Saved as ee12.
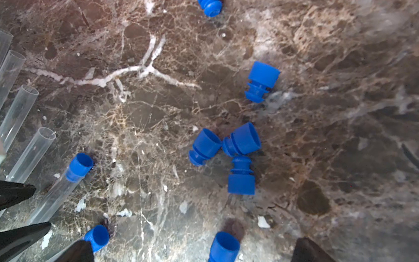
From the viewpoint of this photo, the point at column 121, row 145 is 17.2 cm away.
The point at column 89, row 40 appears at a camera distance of 18.8 cm.
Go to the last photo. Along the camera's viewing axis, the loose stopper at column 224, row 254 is 12.9 cm out.
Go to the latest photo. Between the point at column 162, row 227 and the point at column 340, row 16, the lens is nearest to the point at column 340, row 16.
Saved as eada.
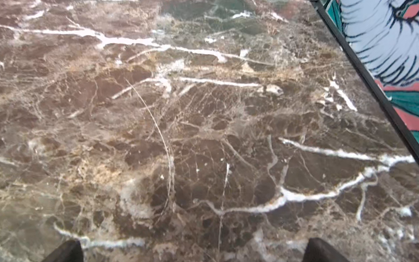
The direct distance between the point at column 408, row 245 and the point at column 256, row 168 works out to 11.2 cm.
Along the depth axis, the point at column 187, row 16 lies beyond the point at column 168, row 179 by 11.3 cm.
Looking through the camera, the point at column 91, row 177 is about 16.2 cm away.
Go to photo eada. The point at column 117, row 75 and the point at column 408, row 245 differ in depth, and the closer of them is the point at column 408, row 245.
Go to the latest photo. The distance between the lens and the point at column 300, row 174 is 19.0 cm.
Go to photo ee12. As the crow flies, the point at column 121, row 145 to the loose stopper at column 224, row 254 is 10.3 cm.
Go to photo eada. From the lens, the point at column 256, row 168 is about 18.7 cm away.
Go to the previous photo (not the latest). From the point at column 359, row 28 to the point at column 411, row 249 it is 10.5 cm.
